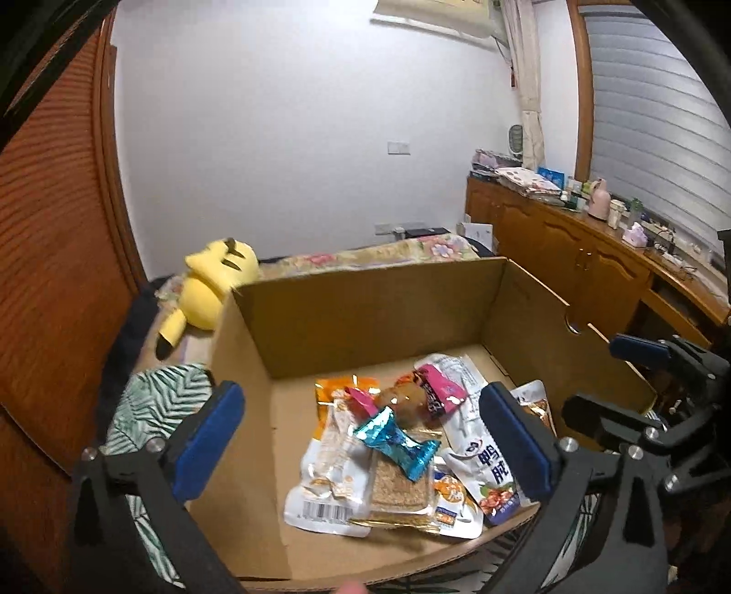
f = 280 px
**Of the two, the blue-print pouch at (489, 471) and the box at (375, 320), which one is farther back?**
the box

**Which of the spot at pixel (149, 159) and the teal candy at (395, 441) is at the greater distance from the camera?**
the spot at pixel (149, 159)

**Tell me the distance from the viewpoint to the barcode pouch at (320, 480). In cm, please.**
19 centimeters

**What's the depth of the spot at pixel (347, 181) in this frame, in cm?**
179 centimeters

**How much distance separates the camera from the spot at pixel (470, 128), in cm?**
174 centimeters

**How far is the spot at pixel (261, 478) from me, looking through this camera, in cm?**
18 centimeters

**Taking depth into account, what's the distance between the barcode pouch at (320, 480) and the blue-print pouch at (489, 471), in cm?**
14 centimeters

